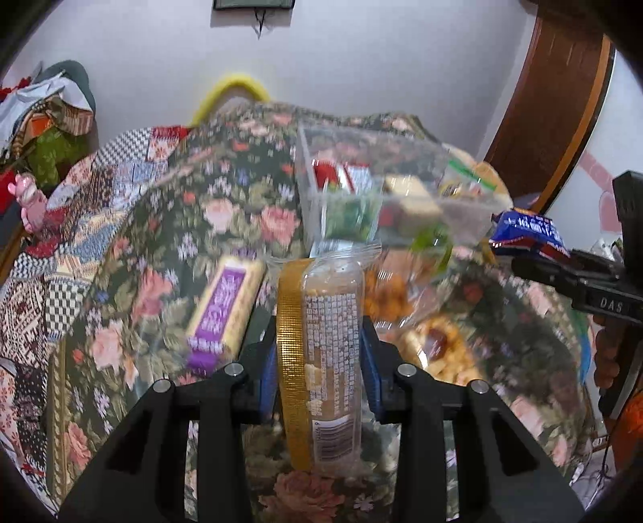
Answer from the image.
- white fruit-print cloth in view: No.
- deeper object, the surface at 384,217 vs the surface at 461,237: surface at 461,237
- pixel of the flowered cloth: 193,225
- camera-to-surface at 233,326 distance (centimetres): 17.3
